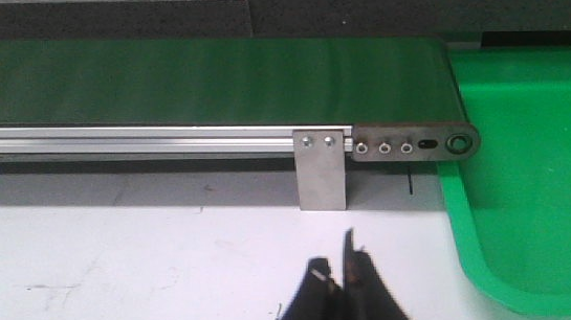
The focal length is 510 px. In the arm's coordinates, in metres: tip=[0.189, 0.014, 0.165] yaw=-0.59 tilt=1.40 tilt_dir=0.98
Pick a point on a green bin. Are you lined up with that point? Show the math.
Green bin: pixel (565, 178)
Where the gripper would land if lowered straight down: below the picture
Offset right in the picture ≈ 0.163 m
Offset up in the picture ≈ 0.239 m
Picture right, in the arm's axes = (cos(yaw), sin(yaw)) = (cos(-0.59), sin(-0.59)) = (0.831, -0.556)
Picture up, in the arm's axes = (-sin(yaw), cos(yaw)) = (0.556, 0.831)
Move = offset right * picture right + offset up * picture up = 0.163 * (0.831, -0.556) + 0.239 * (0.556, 0.831) = (0.268, 0.108) m
Target = tip + move = (0.189, 0.014) + (0.268, 0.108) = (0.457, 0.122) m
Length of the move = sqrt(0.268^2 + 0.108^2) = 0.289 m
Lined up (within 0.02 m)? 0.289 >= 0.02, so no
